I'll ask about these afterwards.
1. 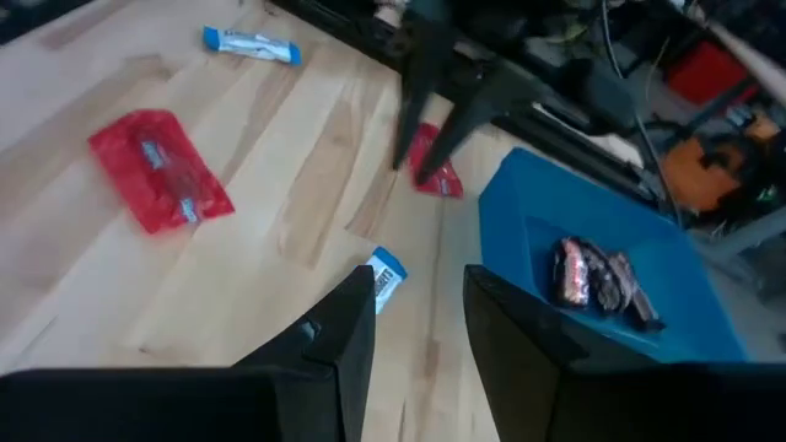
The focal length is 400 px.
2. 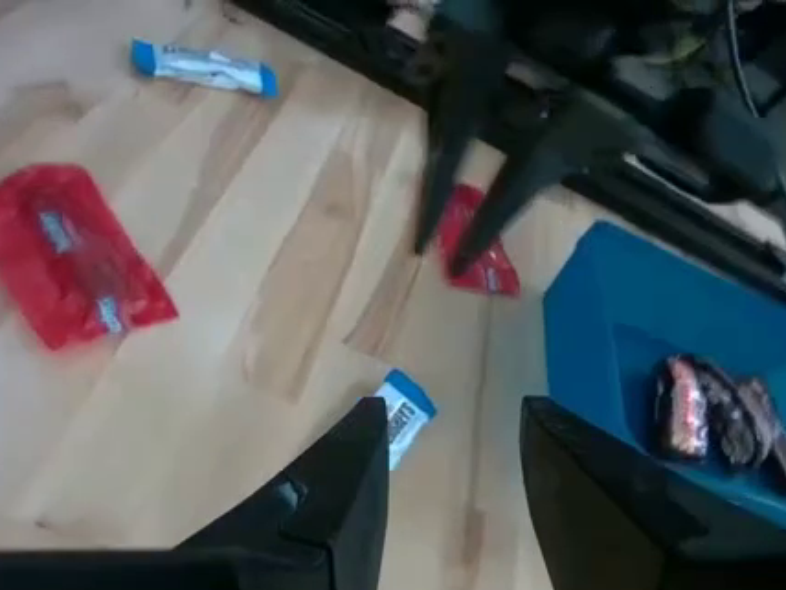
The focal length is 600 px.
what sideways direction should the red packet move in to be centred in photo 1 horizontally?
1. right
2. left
1. right
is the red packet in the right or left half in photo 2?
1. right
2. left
2. left
